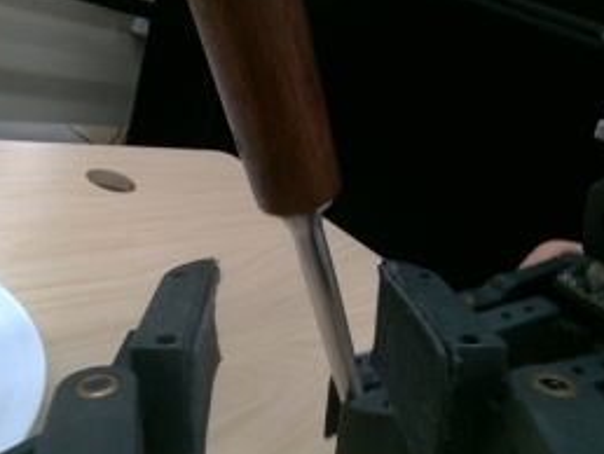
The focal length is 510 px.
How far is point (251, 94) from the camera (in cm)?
8.4
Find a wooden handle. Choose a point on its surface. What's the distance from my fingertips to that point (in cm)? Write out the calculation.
Where the fingertips would meet: at (291, 303), depth ≈ 11.4 cm
Wooden handle: at (254, 29), depth ≈ 8.0 cm
Forward = object depth - fingertip depth = 8.0 - 11.4 = -3.4 cm
Right of the fingertips ≈ -0.9 cm
Down from the fingertips ≈ -4.5 cm
Total distance = √(forward² + right² + down²) = √((-3.4)² + (-0.9)² + (-4.5)²) = 5.7 cm
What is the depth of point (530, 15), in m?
1.037
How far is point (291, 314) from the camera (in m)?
0.419
